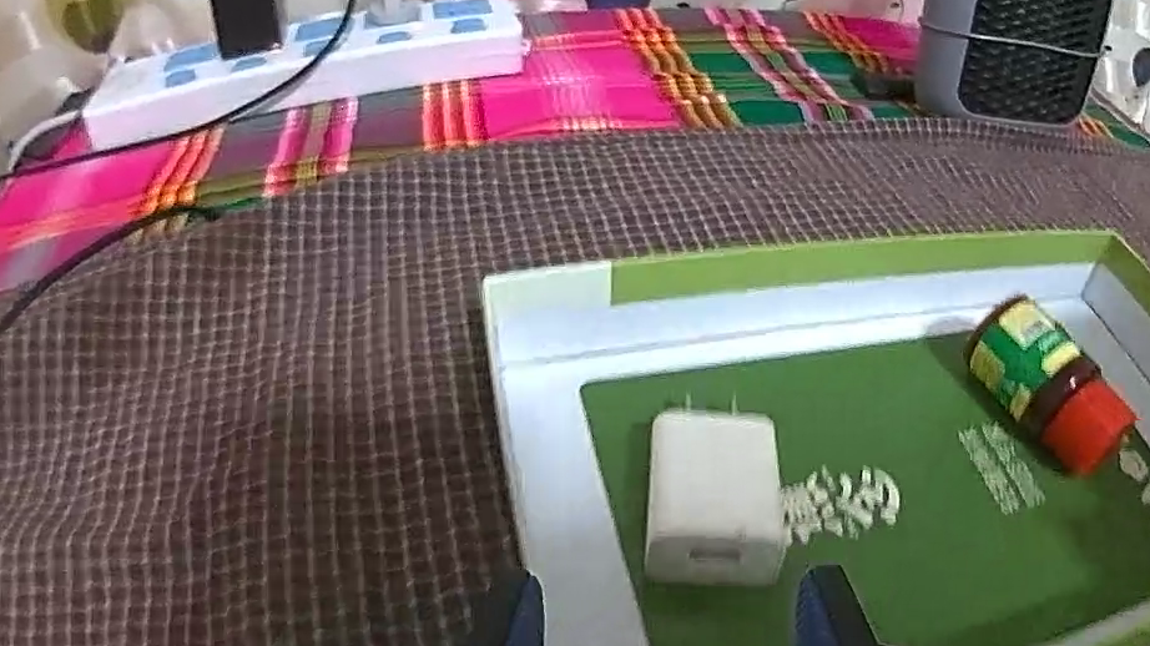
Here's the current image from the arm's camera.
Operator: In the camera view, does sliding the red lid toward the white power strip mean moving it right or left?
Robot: left
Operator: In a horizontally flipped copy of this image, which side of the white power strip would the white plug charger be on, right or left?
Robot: left
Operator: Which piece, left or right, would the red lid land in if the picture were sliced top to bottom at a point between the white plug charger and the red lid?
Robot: right
